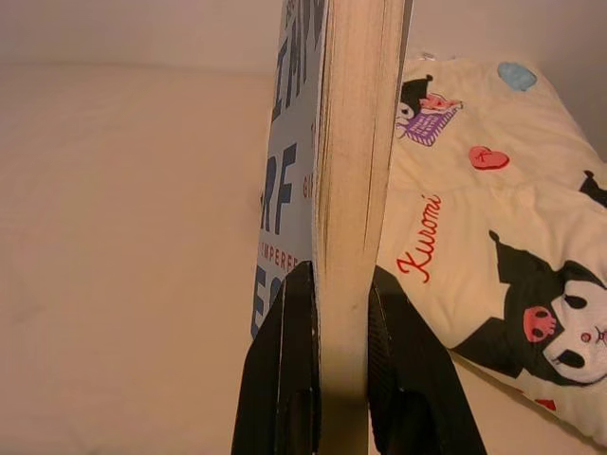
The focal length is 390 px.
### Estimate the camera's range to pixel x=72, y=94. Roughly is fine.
35 inches

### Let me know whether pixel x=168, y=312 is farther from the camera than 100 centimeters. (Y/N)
N

